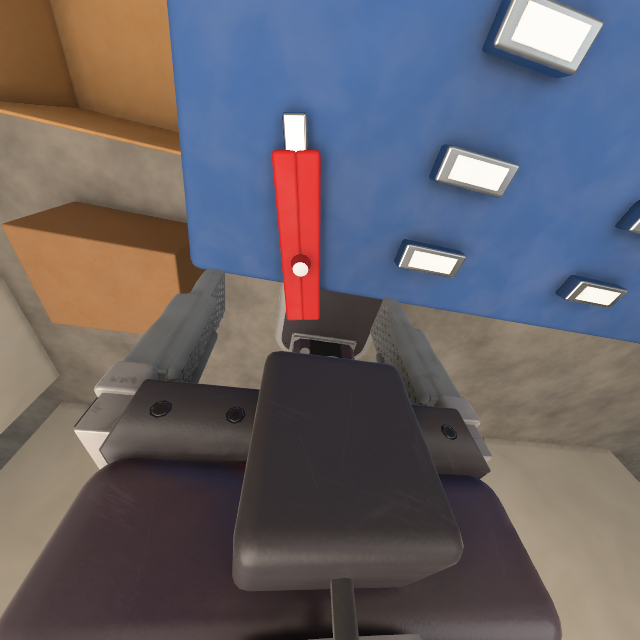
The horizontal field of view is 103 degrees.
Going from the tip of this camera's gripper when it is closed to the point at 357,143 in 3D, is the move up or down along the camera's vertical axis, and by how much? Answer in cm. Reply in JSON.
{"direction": "up", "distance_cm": 14.3}

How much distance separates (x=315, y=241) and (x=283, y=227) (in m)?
0.035

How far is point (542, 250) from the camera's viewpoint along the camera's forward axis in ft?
0.940

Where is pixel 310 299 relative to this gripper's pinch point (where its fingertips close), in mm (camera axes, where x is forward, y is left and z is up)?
(143, 2, 14)

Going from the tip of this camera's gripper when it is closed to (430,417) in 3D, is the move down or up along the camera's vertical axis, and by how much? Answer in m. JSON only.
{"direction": "down", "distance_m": 0.040}

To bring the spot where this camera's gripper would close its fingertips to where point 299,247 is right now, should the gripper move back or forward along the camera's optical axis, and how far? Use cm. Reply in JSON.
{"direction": "forward", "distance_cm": 10.5}

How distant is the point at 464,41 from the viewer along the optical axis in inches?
7.29

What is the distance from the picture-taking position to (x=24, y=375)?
1.236 m

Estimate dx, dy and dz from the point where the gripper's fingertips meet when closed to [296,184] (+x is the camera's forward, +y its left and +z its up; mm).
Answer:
(69, 12, 112)

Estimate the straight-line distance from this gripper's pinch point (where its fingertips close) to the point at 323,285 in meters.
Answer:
0.150

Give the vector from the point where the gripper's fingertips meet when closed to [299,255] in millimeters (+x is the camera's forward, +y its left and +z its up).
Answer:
(107, 12, 57)

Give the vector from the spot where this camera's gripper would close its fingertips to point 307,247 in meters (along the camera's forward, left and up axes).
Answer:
(0.104, 0.003, 0.065)

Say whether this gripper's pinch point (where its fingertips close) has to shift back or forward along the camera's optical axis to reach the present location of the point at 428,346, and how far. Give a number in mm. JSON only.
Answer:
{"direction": "back", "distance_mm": 34}

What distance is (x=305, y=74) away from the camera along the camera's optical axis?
0.631ft

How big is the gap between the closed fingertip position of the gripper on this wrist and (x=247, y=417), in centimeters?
10.0

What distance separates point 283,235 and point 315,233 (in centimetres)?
3.2

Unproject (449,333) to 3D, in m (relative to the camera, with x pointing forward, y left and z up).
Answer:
(1.362, -0.699, -0.073)

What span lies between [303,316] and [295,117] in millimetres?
195

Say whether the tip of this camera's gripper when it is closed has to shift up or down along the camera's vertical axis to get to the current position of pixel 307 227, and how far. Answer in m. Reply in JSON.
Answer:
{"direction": "up", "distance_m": 0.081}

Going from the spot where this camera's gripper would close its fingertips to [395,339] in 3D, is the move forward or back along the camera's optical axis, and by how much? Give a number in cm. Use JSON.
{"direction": "back", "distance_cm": 3.0}
